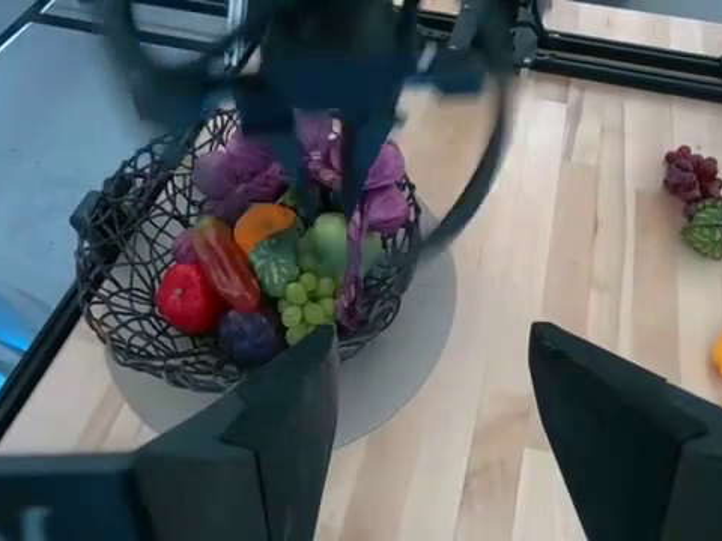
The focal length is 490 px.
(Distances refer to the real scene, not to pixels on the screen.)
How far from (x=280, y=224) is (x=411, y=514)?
29.5cm

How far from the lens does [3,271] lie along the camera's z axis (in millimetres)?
1590

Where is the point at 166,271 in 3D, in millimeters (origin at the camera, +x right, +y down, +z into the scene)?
(-208, 1, 533)

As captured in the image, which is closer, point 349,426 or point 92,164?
point 349,426

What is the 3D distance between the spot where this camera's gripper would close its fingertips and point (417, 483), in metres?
0.365

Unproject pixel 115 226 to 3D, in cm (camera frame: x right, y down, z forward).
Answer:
(-26.6, -4.8, 54.1)

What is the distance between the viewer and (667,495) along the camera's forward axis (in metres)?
0.058

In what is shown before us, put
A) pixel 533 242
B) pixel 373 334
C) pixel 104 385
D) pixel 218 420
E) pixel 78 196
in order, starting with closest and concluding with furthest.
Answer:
pixel 218 420, pixel 373 334, pixel 104 385, pixel 533 242, pixel 78 196

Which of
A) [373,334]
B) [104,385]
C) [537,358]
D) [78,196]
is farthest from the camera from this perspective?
[78,196]

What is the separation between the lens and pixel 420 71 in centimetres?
26.0

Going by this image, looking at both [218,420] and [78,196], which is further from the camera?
[78,196]

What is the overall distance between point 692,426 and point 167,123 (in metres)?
0.252

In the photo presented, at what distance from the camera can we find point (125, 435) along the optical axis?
18.44 inches

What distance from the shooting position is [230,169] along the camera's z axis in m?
0.507

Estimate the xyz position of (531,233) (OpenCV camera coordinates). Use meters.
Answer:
(0.201, -0.043, 0.556)

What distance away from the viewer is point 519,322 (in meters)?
0.500

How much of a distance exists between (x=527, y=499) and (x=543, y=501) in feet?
0.047

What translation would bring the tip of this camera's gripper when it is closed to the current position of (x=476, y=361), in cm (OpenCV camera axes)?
(9.9, 7.4, 37.3)

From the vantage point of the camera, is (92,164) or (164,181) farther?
(92,164)

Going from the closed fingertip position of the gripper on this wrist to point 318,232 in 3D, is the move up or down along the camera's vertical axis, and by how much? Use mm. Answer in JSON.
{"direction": "up", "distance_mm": 55}

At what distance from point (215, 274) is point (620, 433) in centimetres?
41.9

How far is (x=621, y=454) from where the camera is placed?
6.8 centimetres

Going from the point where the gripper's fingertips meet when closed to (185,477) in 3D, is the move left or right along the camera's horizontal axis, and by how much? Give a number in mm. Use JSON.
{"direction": "left", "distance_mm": 33}

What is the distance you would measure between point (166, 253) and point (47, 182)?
1563 millimetres

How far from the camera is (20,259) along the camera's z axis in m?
1.610

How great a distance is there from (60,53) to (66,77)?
0.601 ft

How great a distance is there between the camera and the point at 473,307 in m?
0.513
